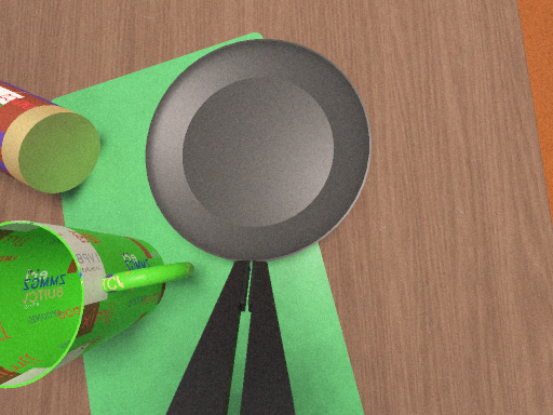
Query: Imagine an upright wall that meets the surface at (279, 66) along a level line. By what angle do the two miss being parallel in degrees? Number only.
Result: 71
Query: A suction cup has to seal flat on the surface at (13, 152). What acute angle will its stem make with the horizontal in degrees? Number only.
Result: 69
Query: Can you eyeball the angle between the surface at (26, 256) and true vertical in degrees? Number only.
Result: 4
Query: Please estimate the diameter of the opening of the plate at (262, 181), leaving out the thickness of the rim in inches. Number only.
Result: 7
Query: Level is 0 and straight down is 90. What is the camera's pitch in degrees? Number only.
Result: 80
